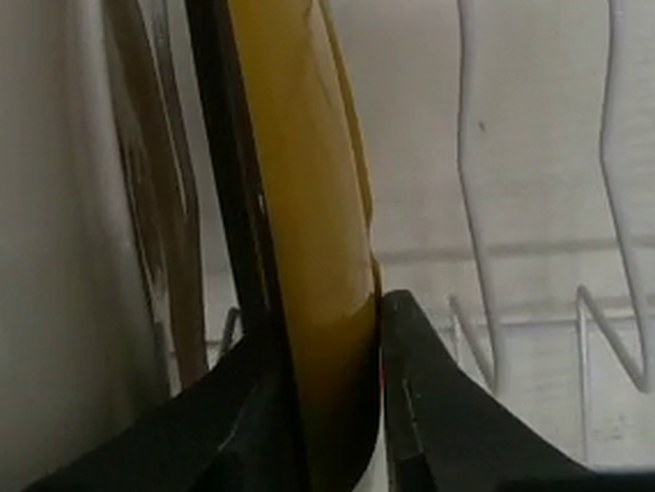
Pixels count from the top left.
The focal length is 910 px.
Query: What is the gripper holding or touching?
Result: The gripper has a yellow, curved dish-like object between its fingers.
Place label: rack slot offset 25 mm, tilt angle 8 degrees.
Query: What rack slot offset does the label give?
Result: 25 mm
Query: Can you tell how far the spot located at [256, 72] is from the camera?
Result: About 11.1 cm.
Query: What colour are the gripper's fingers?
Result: The gripper's fingers are black.
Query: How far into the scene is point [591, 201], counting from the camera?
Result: About 23.8 cm.
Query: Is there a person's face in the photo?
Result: No, there isn't.
